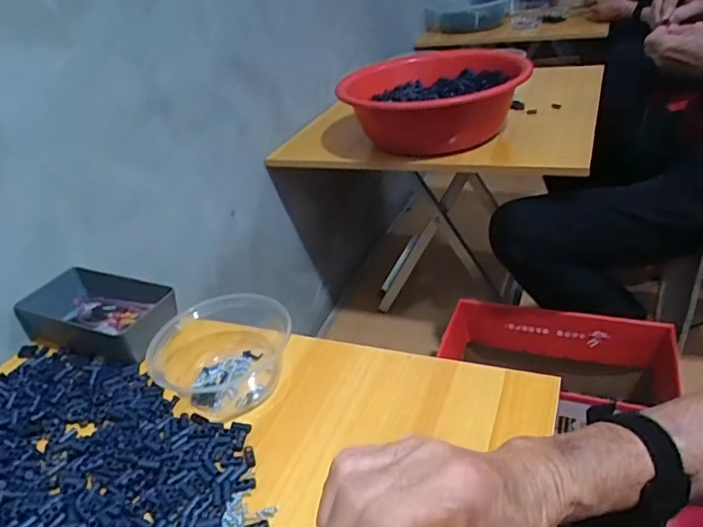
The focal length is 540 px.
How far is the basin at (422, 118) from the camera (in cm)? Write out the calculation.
Edges: (335, 89), (530, 76)
Physical size: about 37.3 cm
Size in pixels = sqrt((530 - 335)^2 + (89 - 76)^2) = 195 px
Distance = focal length * physical size / size in pixels = 540 * 37.3 / 195 = 103.3 cm
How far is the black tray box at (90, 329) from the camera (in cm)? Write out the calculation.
Edges: (20, 300), (159, 330)
Physical size: about 16.7 cm
Size in pixels = sqrt((159 - 20)^2 + (330 - 300)^2) = 142 px
Distance = focal length * physical size / size in pixels = 540 * 16.7 / 142 = 63.5 cm
